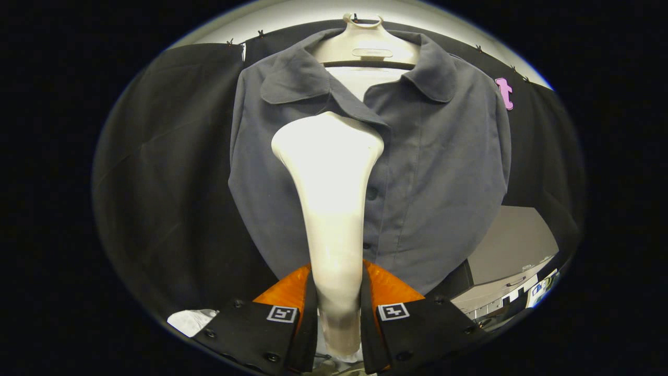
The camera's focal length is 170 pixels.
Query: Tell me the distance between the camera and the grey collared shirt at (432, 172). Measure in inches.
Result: The camera is 7.8 inches from the grey collared shirt at (432, 172).
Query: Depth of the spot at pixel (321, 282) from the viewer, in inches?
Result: 4.0 inches, roughly.
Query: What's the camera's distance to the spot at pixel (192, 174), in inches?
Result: The depth is 14.4 inches.
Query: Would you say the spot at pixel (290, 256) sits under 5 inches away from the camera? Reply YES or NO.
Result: NO
